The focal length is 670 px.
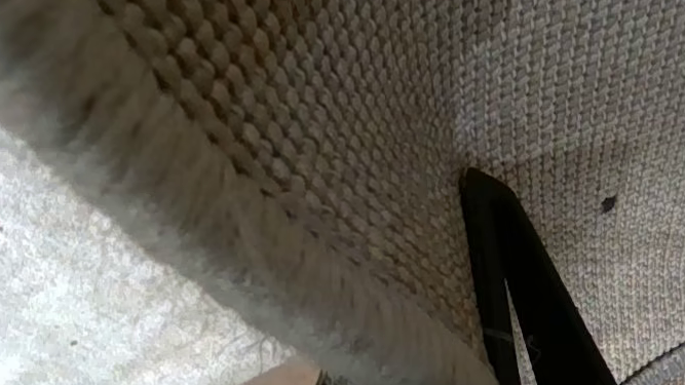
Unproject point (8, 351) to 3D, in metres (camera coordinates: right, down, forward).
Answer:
(-0.236, 0.113, 0.485)

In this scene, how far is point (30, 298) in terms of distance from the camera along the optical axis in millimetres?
434

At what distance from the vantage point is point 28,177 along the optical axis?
0.35 m

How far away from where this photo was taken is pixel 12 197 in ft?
1.18

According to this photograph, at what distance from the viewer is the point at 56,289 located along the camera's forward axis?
426mm

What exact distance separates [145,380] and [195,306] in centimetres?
12.1

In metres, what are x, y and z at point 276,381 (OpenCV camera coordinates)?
(-0.052, 0.151, 0.533)

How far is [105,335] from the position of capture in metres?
0.47

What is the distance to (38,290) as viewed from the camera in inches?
16.74

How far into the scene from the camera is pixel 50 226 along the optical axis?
0.38 meters

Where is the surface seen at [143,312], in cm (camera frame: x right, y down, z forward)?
(-13.0, 8.0, 44.8)

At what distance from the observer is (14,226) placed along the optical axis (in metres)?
0.38

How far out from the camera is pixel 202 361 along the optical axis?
501mm
